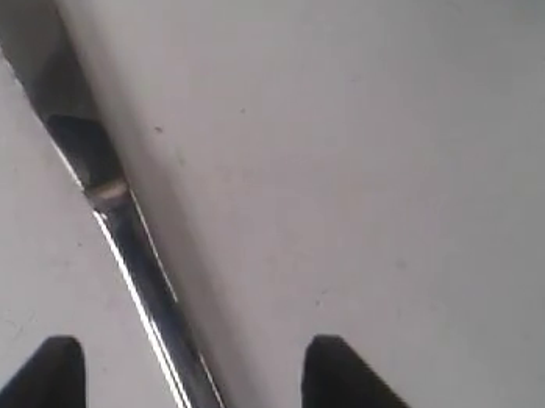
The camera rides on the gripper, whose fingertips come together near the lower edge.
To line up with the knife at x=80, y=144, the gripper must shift left.
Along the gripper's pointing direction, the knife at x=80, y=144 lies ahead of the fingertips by 0.071 m.
